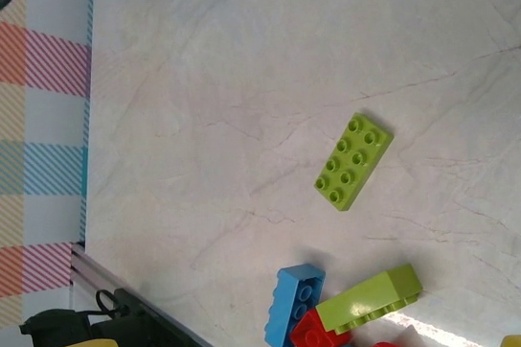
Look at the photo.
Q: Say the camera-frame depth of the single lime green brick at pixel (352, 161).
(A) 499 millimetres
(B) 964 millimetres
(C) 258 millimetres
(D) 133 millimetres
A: (C) 258 millimetres
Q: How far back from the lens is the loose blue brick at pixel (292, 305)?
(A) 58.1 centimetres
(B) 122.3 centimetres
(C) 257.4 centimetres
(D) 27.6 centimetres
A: (D) 27.6 centimetres
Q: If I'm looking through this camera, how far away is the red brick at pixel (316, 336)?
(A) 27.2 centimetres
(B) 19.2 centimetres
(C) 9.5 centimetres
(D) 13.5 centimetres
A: (A) 27.2 centimetres
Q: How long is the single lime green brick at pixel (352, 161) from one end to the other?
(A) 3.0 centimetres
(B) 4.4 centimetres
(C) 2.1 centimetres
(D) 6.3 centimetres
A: (D) 6.3 centimetres
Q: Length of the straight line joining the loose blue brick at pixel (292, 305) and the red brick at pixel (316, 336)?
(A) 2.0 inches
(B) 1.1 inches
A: (B) 1.1 inches
